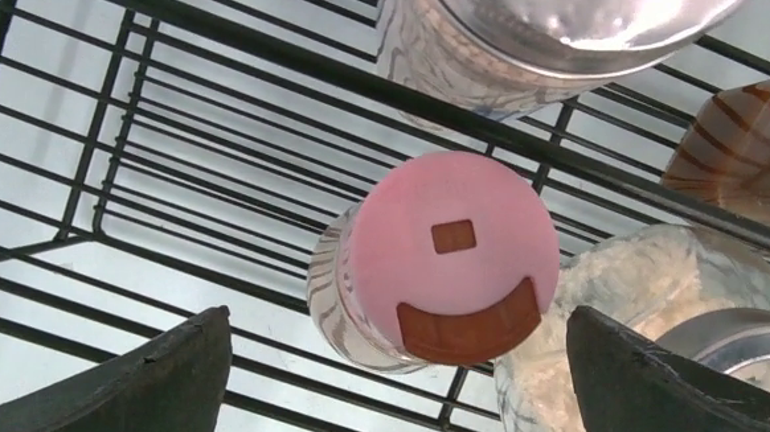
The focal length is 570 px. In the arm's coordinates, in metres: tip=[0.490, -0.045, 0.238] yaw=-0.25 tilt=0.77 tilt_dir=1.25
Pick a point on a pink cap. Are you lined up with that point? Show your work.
Pink cap: pixel (453, 246)
Going straight down, the gripper lands at: (398, 319)
Error right in the picture ≈ 0.010 m
Error up in the picture ≈ 0.021 m
Picture right, in the arm's axes = (cos(yaw), sin(yaw)) = (cos(-0.25), sin(-0.25)) = (0.969, -0.247)
Picture up, in the arm's axes = (-sin(yaw), cos(yaw)) = (0.247, 0.969)
Move = error right · picture right + error up · picture up = 0.010 · (0.969, -0.247) + 0.021 · (0.247, 0.969) = (0.015, 0.018) m
New position = tip + move = (0.490, -0.045) + (0.015, 0.018) = (0.505, -0.027) m
Distance to move = √(0.015² + 0.018²) = 0.023 m
Lined up (within 0.02 m)? 0.023 ≥ 0.02, so no
